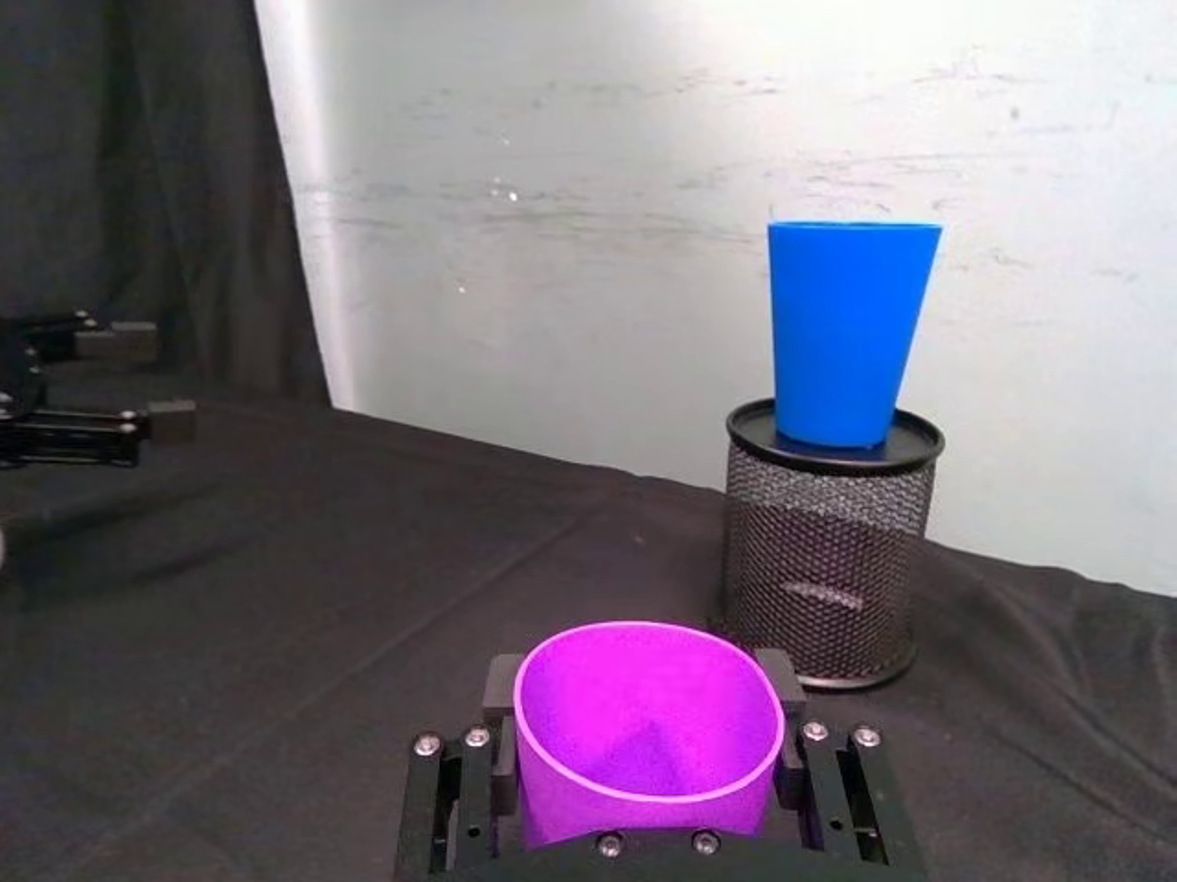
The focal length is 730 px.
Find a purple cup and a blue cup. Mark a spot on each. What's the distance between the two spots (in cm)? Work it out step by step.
Purple cup: at (651, 724), depth: about 16.7 cm
Blue cup: at (848, 280), depth: about 25.0 cm
Offset across the image: about 14.3 cm
Depth offset = 25.0 - 16.7 = 8.3 cm
Straight-line distance = sqrt(offset across the image^2 + depth offset^2) = sqrt(14.3^2 + 8.3^2) = 16.5 cm
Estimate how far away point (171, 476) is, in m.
0.50
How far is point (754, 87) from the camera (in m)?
0.67
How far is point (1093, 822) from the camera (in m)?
0.22
